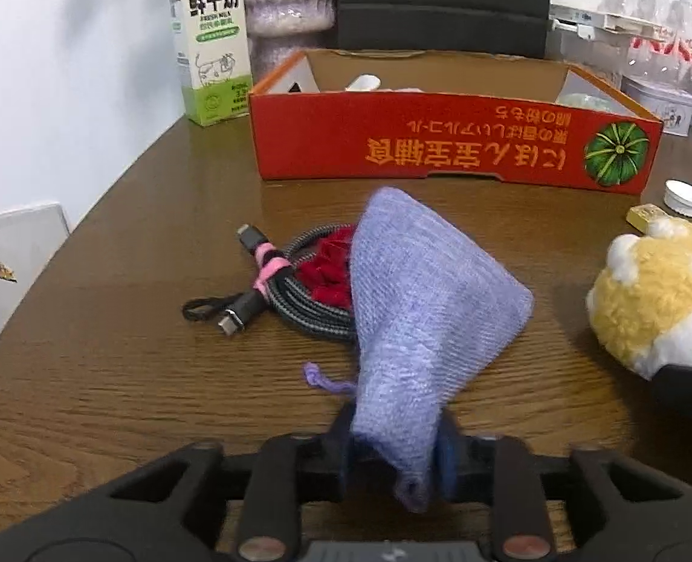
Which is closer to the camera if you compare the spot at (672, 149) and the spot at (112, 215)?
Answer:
The spot at (112, 215)
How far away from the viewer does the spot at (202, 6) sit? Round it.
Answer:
~41cm
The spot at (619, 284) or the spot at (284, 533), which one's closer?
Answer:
The spot at (284, 533)
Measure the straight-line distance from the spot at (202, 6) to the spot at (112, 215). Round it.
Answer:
~26cm
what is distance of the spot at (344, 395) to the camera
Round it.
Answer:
~18cm
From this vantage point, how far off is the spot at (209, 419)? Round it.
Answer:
~18cm
